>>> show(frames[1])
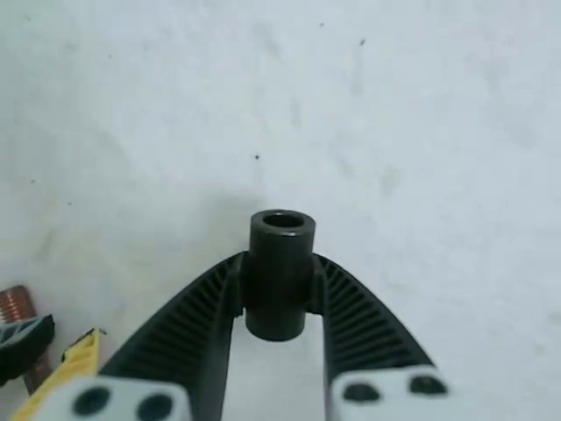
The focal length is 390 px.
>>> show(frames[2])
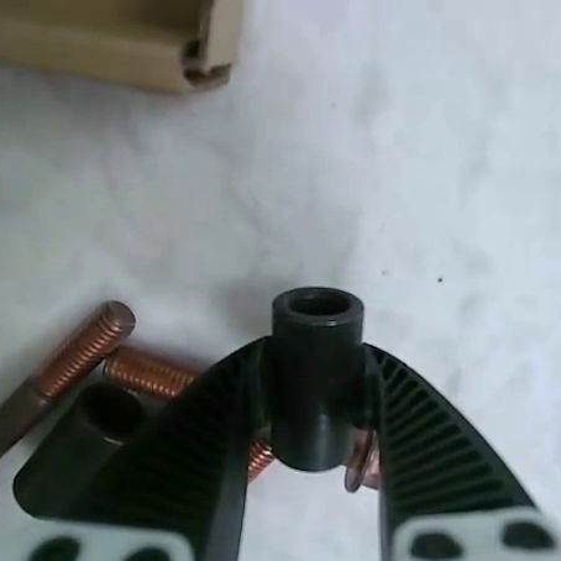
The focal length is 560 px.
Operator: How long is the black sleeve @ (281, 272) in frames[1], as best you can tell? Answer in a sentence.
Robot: I'd put the black sleeve @ (281, 272) in frames[1] at 4.1 cm.
